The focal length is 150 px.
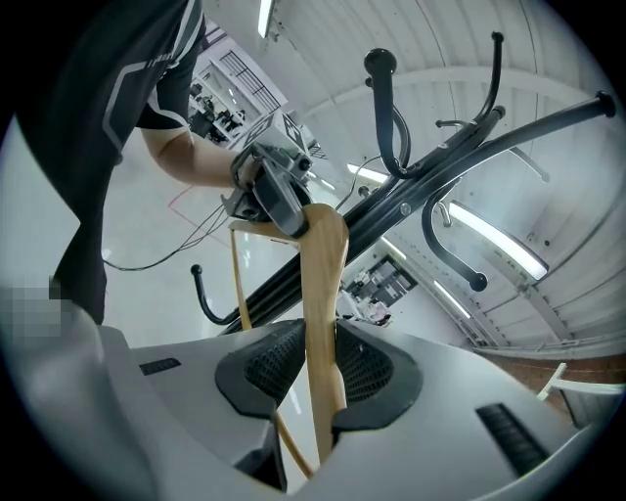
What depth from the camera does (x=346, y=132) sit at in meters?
2.457

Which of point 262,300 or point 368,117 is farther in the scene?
point 368,117

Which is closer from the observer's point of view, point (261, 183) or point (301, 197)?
point (261, 183)

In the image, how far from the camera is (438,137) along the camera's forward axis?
1128mm

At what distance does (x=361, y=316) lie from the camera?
8.505 ft

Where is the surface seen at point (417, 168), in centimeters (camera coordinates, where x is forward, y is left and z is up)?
(13.3, -10.9, 8.8)

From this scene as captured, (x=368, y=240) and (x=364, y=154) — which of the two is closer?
(x=368, y=240)

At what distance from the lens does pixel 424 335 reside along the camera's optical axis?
3.704 metres

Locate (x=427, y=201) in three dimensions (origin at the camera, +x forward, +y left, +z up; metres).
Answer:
(0.144, -0.127, 0.055)

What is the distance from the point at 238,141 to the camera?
9.111ft

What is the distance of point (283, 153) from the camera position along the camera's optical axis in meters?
0.172

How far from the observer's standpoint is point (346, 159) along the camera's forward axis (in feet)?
11.084

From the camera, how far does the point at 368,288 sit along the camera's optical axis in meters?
2.956

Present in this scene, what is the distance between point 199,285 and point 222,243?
2.324 m

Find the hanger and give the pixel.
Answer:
[323,294]

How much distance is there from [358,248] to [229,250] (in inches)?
97.83

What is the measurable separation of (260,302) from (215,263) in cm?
206.4

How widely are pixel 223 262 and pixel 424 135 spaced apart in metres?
3.108
